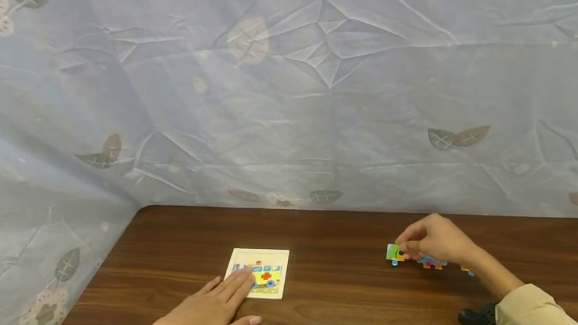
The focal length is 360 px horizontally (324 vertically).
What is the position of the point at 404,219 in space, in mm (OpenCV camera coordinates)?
(237, 131, 742)

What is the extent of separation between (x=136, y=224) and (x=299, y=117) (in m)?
0.473

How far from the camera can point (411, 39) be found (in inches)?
18.27

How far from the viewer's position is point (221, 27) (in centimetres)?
49.2

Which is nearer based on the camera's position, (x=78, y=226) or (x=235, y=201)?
(x=78, y=226)

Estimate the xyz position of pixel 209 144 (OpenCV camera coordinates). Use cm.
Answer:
(-14.1, -3.5, 64.7)

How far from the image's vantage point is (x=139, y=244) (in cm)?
73.6

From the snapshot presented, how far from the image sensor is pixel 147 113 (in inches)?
23.99

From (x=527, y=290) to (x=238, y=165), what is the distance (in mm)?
488

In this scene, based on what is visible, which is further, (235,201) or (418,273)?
(235,201)

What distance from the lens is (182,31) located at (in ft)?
1.640

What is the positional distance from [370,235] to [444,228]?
17.3 cm

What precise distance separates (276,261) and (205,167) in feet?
0.788

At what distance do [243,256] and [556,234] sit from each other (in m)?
0.600

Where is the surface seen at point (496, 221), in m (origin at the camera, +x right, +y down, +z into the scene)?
(0.423, 0.133, 0.735)

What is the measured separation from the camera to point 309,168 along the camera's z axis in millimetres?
660

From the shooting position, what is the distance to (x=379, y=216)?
75.4 cm

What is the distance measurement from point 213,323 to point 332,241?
28.0 cm

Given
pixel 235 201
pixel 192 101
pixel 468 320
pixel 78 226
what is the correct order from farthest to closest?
pixel 235 201 → pixel 78 226 → pixel 192 101 → pixel 468 320

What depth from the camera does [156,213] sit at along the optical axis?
830 millimetres

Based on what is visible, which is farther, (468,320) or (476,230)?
(476,230)

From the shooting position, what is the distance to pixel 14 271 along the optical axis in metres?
0.533

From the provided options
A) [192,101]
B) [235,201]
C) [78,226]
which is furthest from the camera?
[235,201]
